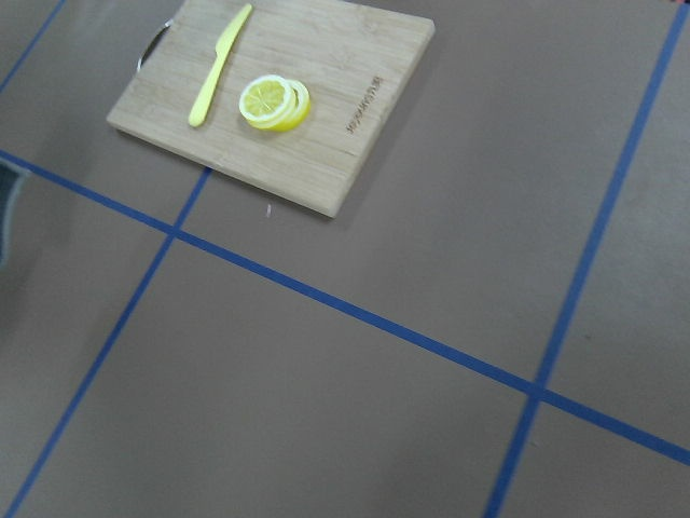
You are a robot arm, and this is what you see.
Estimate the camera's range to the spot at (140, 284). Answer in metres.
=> 0.530 m.
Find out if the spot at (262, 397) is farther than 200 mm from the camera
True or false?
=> True.
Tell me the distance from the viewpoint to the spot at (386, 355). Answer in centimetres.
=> 43.6 cm.
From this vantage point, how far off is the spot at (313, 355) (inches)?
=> 17.9 in.
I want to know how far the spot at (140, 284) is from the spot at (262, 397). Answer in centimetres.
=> 18.9 cm.
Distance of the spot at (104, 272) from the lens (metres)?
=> 0.548 m.
